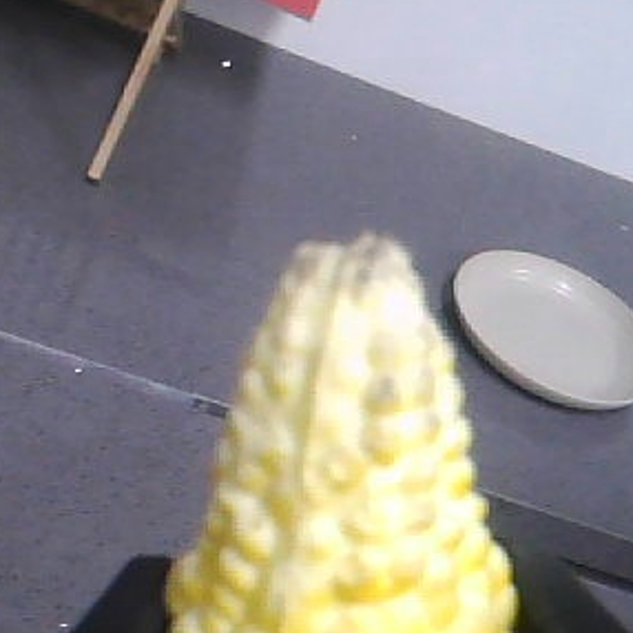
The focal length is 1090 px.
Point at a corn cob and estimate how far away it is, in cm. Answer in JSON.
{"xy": [333, 419], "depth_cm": 9.2}
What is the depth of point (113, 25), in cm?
113.5
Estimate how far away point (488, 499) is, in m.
0.79
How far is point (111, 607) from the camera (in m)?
0.10
